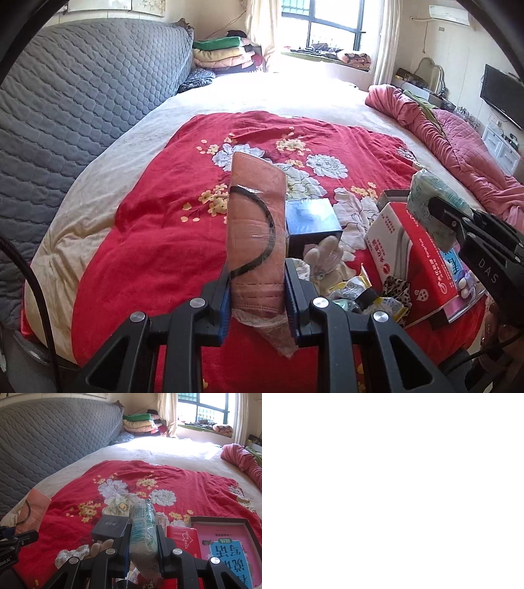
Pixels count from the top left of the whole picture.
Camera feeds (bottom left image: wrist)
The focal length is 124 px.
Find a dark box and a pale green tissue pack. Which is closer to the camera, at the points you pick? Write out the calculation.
Dark box: pixel (110, 526), depth ~ 26.7 cm
Pale green tissue pack: pixel (143, 529), depth ~ 10.1 cm
Depths: 10.1 < 26.7
Closer: pale green tissue pack
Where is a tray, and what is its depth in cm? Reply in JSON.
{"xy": [227, 549], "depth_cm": 26.1}
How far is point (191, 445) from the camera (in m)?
1.320
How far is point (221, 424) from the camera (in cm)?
221.2
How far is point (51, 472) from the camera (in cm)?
61.8
